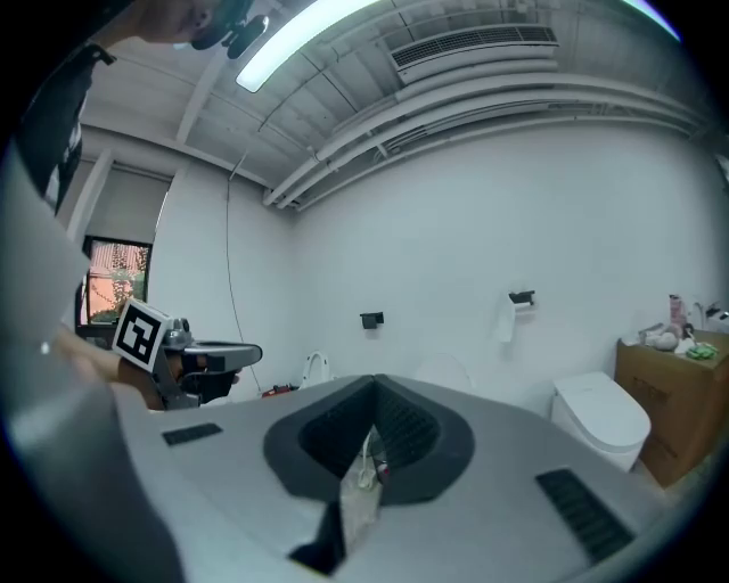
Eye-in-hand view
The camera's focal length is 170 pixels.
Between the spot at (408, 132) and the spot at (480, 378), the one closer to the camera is the spot at (480, 378).
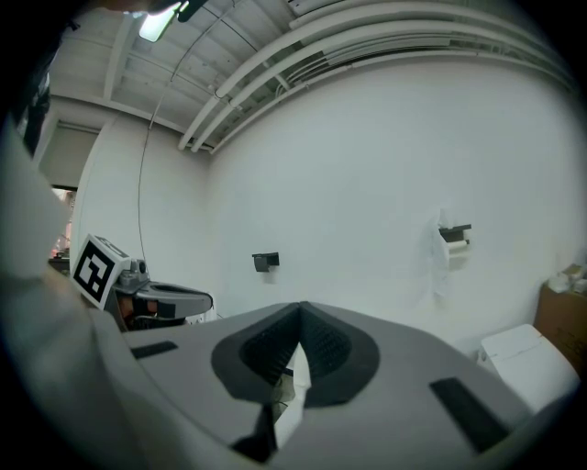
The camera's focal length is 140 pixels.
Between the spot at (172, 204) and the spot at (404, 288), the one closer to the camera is the spot at (404, 288).
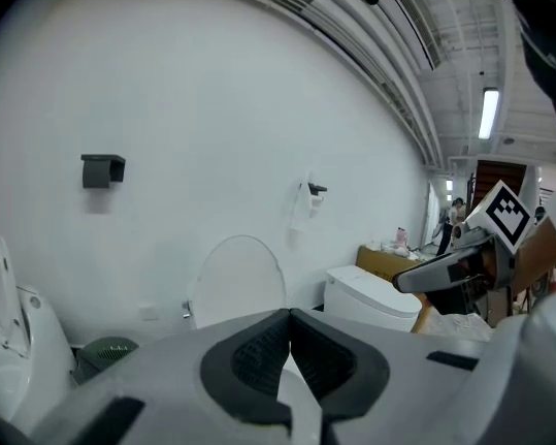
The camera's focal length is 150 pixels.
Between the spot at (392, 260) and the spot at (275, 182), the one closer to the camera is the spot at (275, 182).
